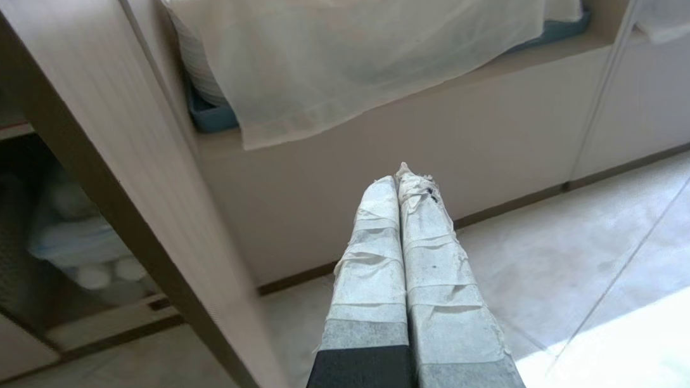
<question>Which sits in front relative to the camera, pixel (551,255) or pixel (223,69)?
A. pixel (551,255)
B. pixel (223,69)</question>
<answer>B</answer>
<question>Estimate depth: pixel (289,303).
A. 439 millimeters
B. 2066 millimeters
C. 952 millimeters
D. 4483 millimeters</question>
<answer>C</answer>
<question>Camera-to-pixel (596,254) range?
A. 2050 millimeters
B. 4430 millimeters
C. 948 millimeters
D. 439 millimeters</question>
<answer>C</answer>
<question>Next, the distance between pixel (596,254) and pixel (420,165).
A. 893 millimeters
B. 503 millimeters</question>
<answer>B</answer>
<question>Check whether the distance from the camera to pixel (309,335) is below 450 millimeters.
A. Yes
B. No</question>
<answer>B</answer>
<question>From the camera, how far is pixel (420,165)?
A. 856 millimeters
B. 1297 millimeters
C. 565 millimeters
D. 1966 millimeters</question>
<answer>A</answer>
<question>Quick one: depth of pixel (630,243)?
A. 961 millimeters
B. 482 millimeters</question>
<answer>A</answer>
